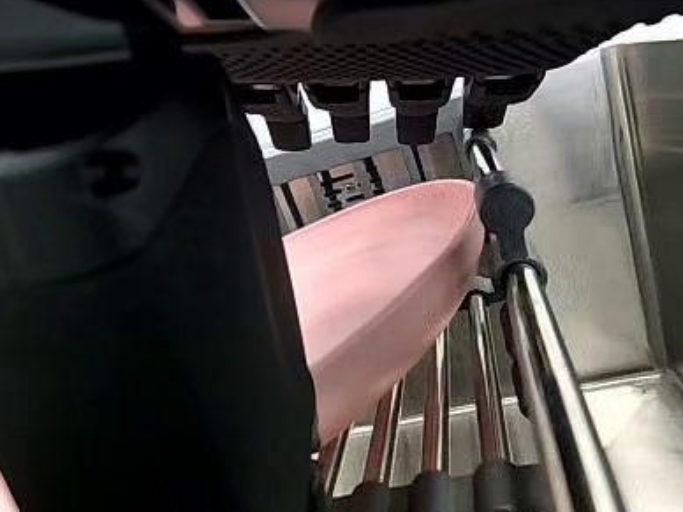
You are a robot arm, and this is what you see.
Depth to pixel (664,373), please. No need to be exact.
31 cm
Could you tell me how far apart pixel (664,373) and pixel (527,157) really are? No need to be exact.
16 cm
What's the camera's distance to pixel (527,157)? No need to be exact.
29 cm
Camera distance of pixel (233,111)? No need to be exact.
6 cm
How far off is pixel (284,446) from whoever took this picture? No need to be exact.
7 cm
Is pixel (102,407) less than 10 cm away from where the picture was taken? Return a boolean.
True
